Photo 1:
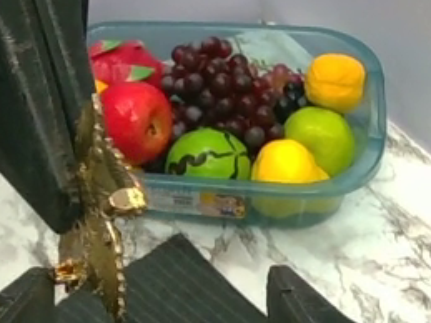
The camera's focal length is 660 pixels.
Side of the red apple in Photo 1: left.
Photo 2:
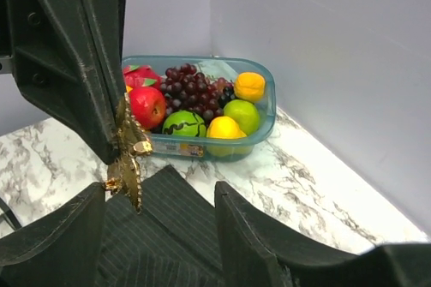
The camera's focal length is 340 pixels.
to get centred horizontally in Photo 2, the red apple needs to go right.
